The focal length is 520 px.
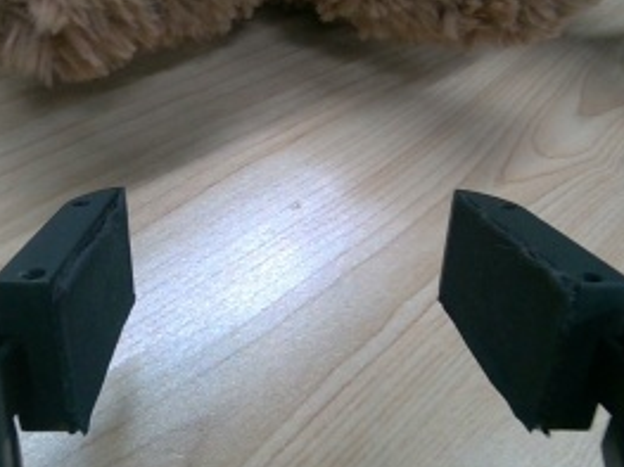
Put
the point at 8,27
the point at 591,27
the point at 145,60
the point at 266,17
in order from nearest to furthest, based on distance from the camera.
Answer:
the point at 8,27, the point at 145,60, the point at 266,17, the point at 591,27

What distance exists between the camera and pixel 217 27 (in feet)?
0.54

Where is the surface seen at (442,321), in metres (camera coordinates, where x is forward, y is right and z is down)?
(0.158, 0.038, 0.026)

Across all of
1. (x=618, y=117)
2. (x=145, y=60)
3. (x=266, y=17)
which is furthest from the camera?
(x=618, y=117)

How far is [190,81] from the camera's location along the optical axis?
0.18 m

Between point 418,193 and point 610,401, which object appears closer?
point 610,401

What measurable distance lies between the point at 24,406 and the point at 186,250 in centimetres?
7.9

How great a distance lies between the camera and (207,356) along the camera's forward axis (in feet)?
0.43

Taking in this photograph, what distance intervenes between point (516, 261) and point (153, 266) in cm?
9.4

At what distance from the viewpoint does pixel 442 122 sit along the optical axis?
0.21m

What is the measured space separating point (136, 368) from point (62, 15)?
0.289 feet

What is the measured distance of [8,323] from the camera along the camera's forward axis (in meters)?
0.07

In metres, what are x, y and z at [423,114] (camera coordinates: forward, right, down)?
(0.211, 0.044, -0.047)

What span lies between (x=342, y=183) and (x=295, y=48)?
71 mm

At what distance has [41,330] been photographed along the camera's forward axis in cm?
6.7

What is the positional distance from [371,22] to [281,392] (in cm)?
13.0

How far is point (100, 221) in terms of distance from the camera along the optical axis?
88 mm

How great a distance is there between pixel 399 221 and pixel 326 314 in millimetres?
46

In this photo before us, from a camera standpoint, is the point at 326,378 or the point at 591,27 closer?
the point at 326,378

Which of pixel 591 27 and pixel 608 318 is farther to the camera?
pixel 591 27

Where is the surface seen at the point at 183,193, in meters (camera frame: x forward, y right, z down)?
(0.157, -0.040, -0.013)

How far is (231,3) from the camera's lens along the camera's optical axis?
0.521 ft

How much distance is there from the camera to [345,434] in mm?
131
